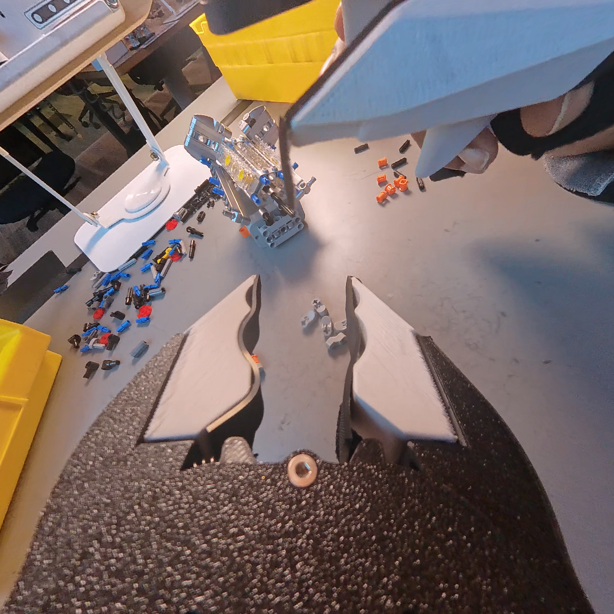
A string stretched from the spot at [136, 414] to the grey table near [465, 299] would measure 19.4 centimetres.
Comparing how far the spot at [95, 80] and the grey table near [465, 299] are from the camera, the nearer is the grey table near [465, 299].
The camera sees the spot at [560, 412] at a depth of 13.7 centimetres.
The distance from the camera to the spot at [90, 345] comes out to 26.2 centimetres.
The spot at [338, 342] sits 18.6 centimetres from the camera.
From where the picture was taken, the spot at [186, 490] is about 4.9 centimetres away.
The distance between the lens and the spot at [136, 414] is 6.6 centimetres.
